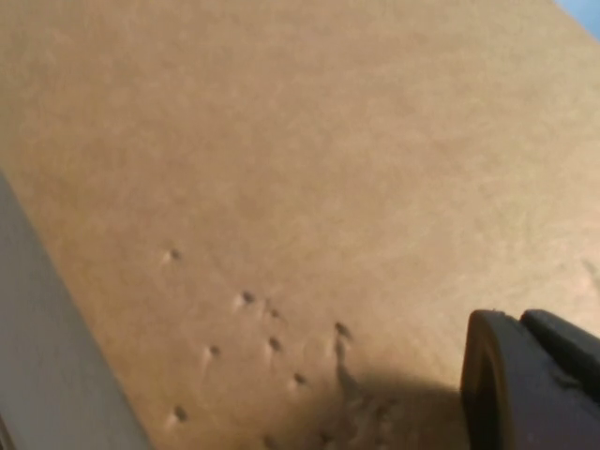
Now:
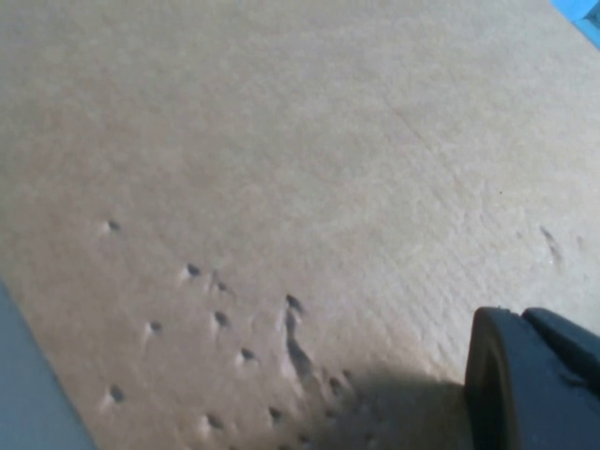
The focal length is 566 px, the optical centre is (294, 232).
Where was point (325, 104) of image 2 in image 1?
[368, 139]
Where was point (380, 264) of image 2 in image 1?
[424, 294]
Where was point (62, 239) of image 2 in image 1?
[129, 268]
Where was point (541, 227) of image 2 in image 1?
[583, 259]
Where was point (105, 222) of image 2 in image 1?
[167, 252]
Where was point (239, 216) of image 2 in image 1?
[289, 246]
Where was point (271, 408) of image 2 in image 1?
[321, 432]
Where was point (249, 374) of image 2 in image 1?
[302, 398]
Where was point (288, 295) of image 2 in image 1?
[337, 323]
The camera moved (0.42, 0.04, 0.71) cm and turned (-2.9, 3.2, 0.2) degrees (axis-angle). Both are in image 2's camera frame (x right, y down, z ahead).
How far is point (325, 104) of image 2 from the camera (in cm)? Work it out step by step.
In image 1: (368, 139)
Lens distortion: small
With the camera's turn undone = (368, 139) rotated by (2.9, -3.2, -0.2) degrees = (336, 110)
Parallax in x = 336 - 325 = 11 px
Pixels from centre = 336 - 294 = 42 px
Depth = (focal length * move right - pixels from centre * move ahead) / parallax = (566 * 0.42 - 42 * 0.71) / 11 = (237.72 - 29.82) / 11 = 207.9 / 11 = 18.9 cm
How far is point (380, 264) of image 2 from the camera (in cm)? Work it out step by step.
In image 1: (424, 294)
Lens distortion: small
With the camera's turn undone = (424, 294) rotated by (2.9, -3.2, -0.2) degrees = (391, 264)
Parallax in x = 391 - 380 = 11 px
Pixels from centre = 391 - 294 = 97 px
Depth = (focal length * move right - pixels from centre * move ahead) / parallax = (566 * 0.42 - 97 * 0.71) / 11 = (237.72 - 68.87) / 11 = 168.85 / 11 = 15.3 cm
